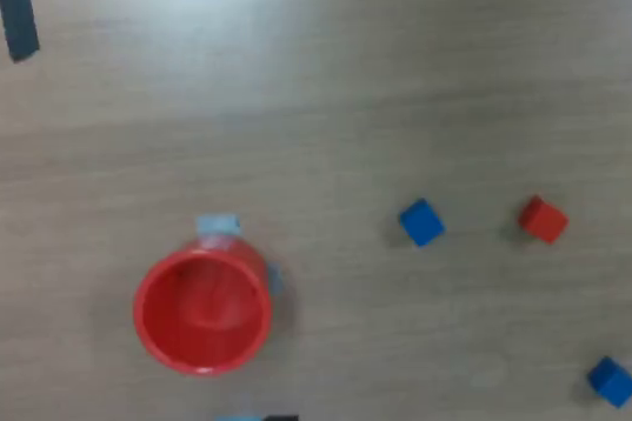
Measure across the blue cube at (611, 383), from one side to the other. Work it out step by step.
Physical size ≈ 2.8 cm
Edges: (600, 395), (624, 369)
Apparent size = √((624 - 600)² + (395 - 369)²) = 35 px
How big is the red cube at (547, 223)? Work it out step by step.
Physical size ≈ 3.2 cm
Edges: (525, 209), (561, 232)
Apparent size = √((561 - 525)² + (232 - 209)²) = 43 px
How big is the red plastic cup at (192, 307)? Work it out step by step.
Physical size ≈ 9.4 cm
Edges: (135, 314), (269, 299)
Apparent size = √((269 - 135)² + (314 - 299)²) = 135 px
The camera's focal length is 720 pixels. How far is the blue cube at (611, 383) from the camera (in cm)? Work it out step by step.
Distance = focal length · physical size / apparent size = 720 · 2.8 / 35 = 57.6 cm
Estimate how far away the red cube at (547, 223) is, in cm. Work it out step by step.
Distance = focal length · physical size / apparent size = 720 · 3.2 / 43 = 53.6 cm
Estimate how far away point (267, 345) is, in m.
0.591
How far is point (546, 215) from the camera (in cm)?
54.7
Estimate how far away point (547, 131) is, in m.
0.560
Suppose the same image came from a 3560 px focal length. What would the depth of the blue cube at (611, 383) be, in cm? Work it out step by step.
Distance = focal length · physical size / apparent size = 3560 · 2.8 / 35 = 284.8 cm
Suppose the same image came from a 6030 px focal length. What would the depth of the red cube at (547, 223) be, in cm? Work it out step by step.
Distance = focal length · physical size / apparent size = 6030 · 3.2 / 43 = 448.7 cm
